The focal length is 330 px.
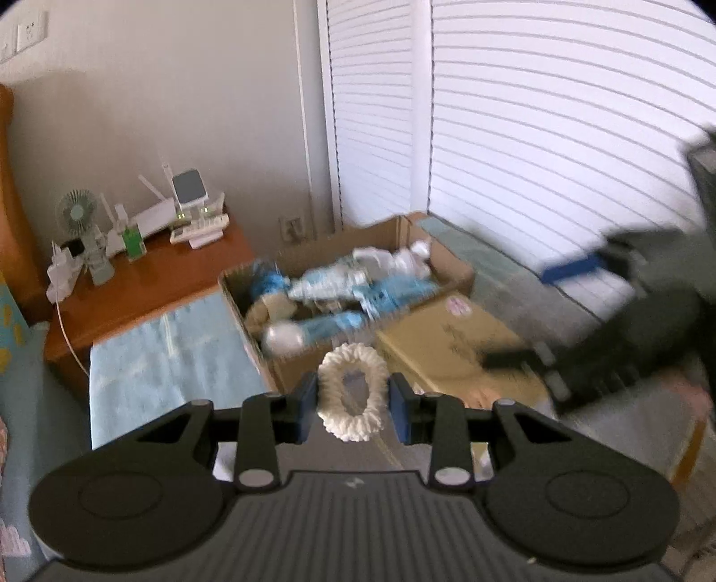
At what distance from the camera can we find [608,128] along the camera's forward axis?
25.0cm

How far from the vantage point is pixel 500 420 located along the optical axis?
0.082 m

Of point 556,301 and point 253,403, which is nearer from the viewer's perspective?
point 253,403

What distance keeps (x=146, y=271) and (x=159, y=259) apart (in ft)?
0.129

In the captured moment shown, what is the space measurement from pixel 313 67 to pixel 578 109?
74.5 cm

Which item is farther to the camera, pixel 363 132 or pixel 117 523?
pixel 363 132

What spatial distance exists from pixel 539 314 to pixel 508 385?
0.548ft

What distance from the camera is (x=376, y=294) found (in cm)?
30.4

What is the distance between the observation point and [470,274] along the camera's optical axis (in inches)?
12.43

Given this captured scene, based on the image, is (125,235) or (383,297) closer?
(383,297)

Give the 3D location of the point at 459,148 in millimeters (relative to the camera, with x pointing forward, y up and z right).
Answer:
(466, 237, 163)

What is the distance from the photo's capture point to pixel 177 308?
39.5cm

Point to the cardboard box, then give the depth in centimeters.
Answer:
(286, 363), 24.6 centimeters

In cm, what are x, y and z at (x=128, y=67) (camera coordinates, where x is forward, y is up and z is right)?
(51.8, 56.8, -55.4)

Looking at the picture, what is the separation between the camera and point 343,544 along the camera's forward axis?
4.3 centimetres

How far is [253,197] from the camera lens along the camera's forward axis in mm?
913

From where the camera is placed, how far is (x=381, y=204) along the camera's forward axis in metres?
0.796

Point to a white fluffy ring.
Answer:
(353, 392)

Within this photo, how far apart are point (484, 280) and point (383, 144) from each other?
1.449 feet
